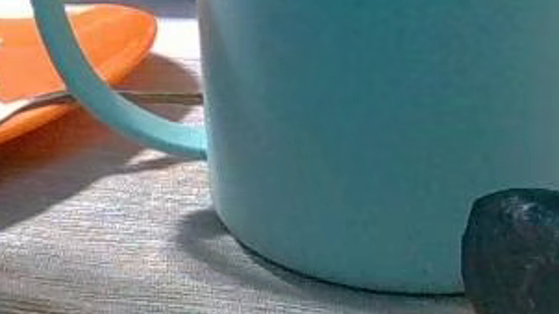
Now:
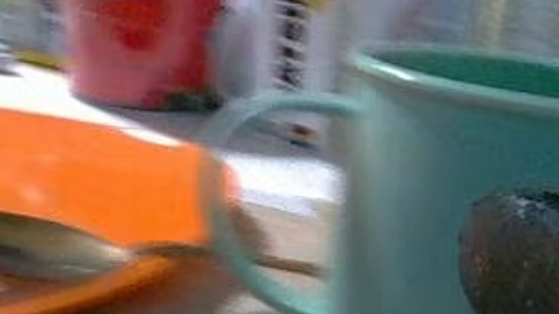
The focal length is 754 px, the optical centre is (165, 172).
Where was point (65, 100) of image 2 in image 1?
[27, 1]
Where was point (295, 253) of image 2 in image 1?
hidden
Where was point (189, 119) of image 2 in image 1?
out of view
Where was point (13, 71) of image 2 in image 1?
out of view
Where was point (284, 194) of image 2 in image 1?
hidden
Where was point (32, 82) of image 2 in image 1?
out of view
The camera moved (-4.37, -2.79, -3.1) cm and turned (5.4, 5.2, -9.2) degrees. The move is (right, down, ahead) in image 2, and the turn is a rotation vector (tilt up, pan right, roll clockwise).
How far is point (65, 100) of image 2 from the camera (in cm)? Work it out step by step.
Match in image 1: (27, 1)
Lens distortion: small
Corrected for the turn = (27, 1) rotated by (-5.4, -5.2, 9.2) degrees = (-18, 46)
Shift in x = -18 - 65 = -83 px
Pixels from centre = -18 - 165 = -183 px
Depth = (focal length × move right - pixels from centre × move ahead) / shift = (754 × (-4.37) - (-183) × (-3.1)) / (-83) = (-3294.98 - 567.3) / (-83) = -3862.28 / (-83) = 46.5 cm
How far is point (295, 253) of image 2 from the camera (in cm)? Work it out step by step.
Match in image 1: hidden, so can't triangulate
Estimated depth ≈ 25.6 cm
